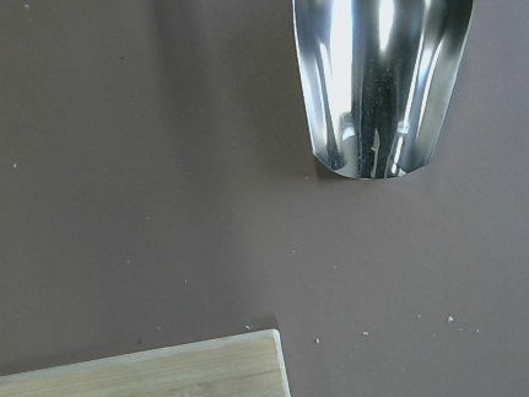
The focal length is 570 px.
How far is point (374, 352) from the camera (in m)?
0.34
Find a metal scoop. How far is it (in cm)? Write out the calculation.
Location: (383, 54)
Edge pixels: (293, 34), (468, 34)
Apparent size = 468 - 293 = 175 px
Actual size: about 9.5 cm
Distance = focal length * actual size / apparent size = 570 * 9.5 / 175 = 30.9 cm
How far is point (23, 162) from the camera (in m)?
0.34
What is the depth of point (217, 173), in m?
0.34
